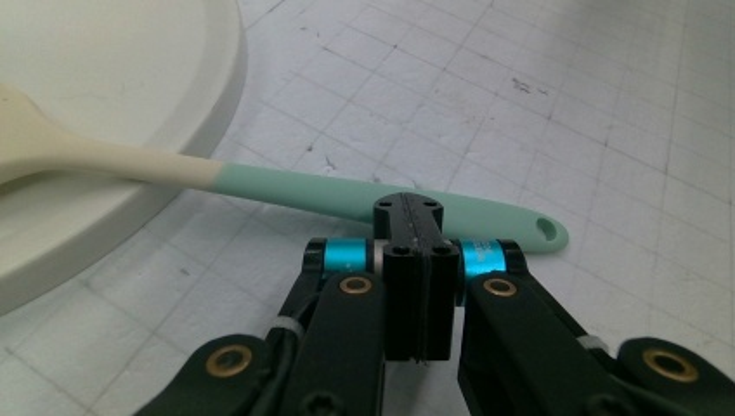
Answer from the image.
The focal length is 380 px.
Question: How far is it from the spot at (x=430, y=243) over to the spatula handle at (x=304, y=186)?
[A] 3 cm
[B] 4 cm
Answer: [B]

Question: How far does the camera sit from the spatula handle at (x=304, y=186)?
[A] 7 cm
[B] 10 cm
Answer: [B]

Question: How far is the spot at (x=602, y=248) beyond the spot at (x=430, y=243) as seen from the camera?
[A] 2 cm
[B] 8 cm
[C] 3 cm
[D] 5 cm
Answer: [D]

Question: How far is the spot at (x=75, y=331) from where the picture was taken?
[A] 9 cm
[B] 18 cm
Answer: [A]

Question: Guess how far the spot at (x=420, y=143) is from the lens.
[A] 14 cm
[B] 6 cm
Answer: [A]

